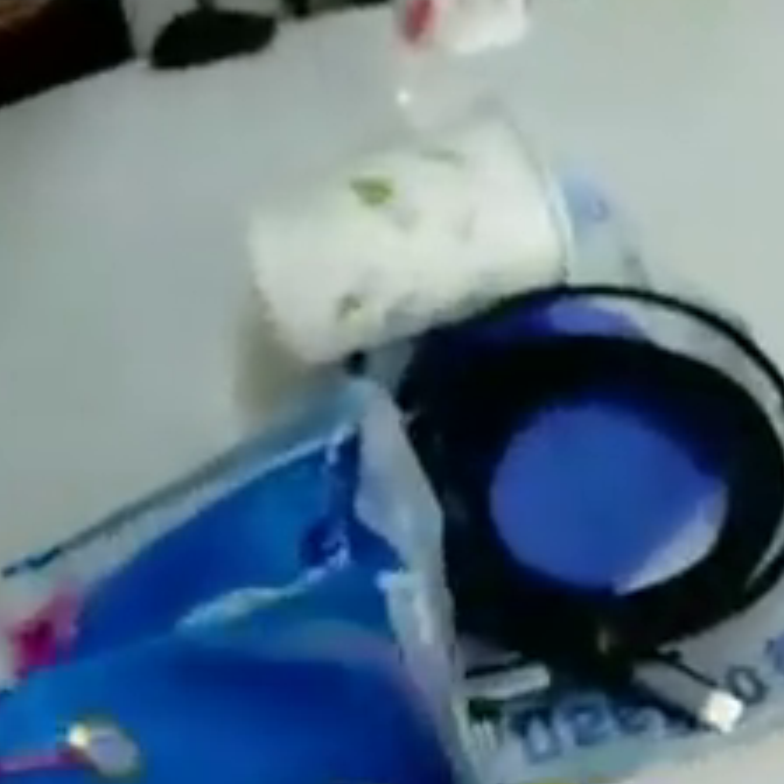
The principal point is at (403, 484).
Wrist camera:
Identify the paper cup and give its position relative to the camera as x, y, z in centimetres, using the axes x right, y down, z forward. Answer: (0.3, -6.1, 18.7)
